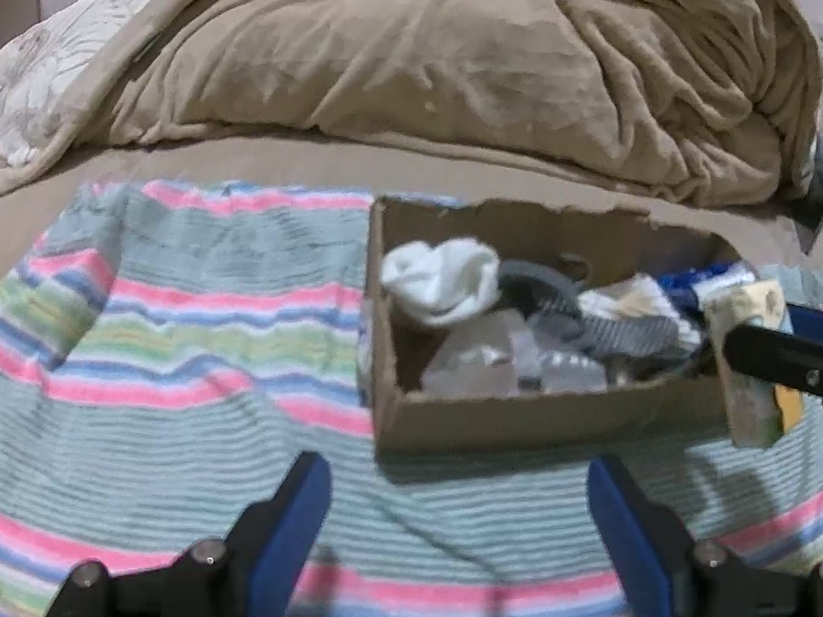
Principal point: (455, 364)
Report the vector from the camera to the white sock as three numbers in inches, with axes x right, y down, z forward. [-0.2, -1.0, 7.3]
